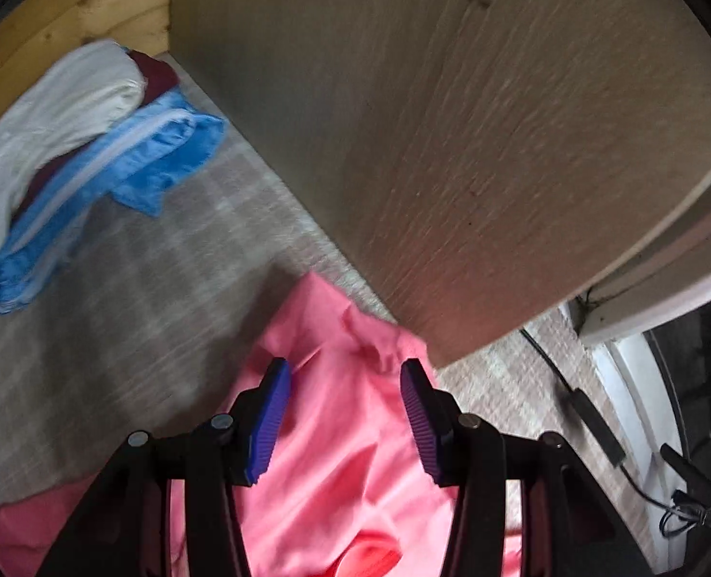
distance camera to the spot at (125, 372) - 0.14 m
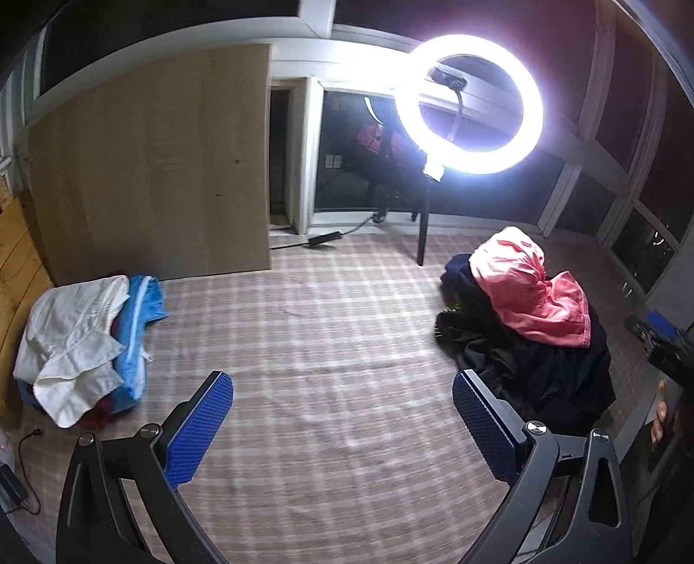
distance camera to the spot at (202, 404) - 0.08 m
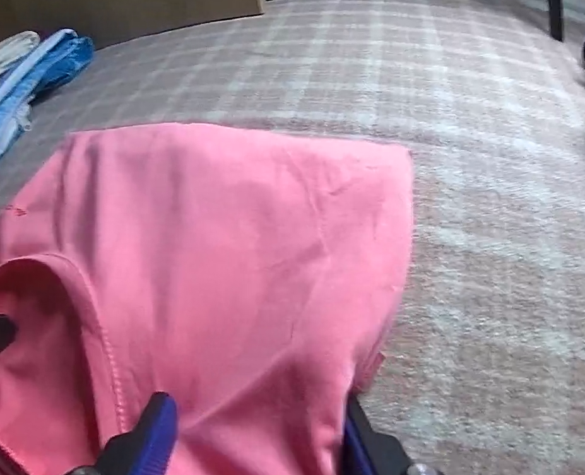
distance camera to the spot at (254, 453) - 0.11 m
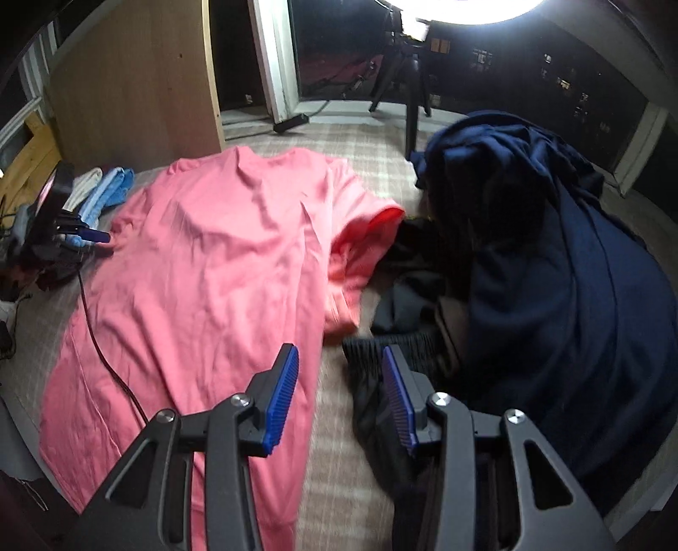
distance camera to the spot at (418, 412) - 0.07 m
